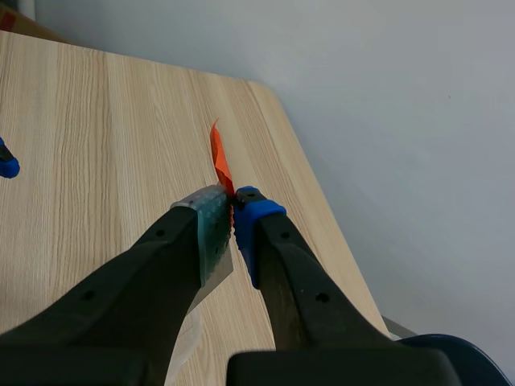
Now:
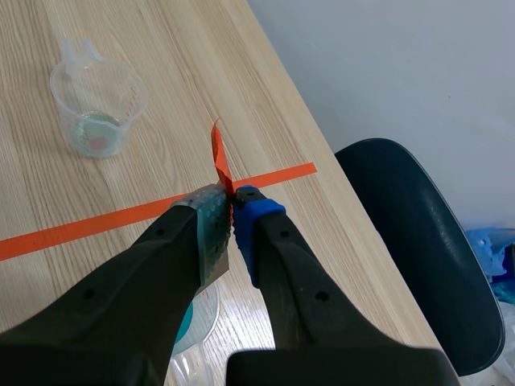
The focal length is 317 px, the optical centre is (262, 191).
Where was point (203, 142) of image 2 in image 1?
[251, 344]
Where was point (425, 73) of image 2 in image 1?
[488, 226]
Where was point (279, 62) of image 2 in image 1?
[337, 229]
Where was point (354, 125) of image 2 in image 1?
[405, 265]
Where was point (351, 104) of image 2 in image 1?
[403, 245]
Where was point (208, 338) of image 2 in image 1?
out of view
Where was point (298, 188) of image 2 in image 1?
out of view
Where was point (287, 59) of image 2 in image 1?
[338, 198]
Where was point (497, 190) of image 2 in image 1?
out of view
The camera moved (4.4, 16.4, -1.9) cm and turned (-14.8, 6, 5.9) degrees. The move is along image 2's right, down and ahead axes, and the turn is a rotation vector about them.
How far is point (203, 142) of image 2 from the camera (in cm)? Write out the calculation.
Match in image 1: (251, 344)
Lens distortion: small
Without the rotation = (251, 344) rotated by (14.8, -6, -5.9) degrees = (230, 255)
Parallax in y = 255 - 142 = 113 px
Pixels from centre = 255 - 191 = 64 px
Depth = (focal length * move down - pixels from centre * move ahead) / parallax = (317 * 16.4 - 64 * (-1.9)) / 113 = (5198.8 - (-121.6)) / 113 = 5320.4 / 113 = 47.1 cm
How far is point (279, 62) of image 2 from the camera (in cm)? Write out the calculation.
Match in image 1: (337, 229)
Lens distortion: small
Without the rotation = (337, 229) rotated by (14.8, -6, -5.9) degrees = (302, 141)
Parallax in y = 141 - 62 = 79 px
Pixels from centre = 141 - 191 = -50 px
Depth = (focal length * move down - pixels from centre * move ahead) / parallax = (317 * 16.4 - (-50) * (-1.9)) / 79 = (5198.8 - 95) / 79 = 5103.8 / 79 = 64.6 cm
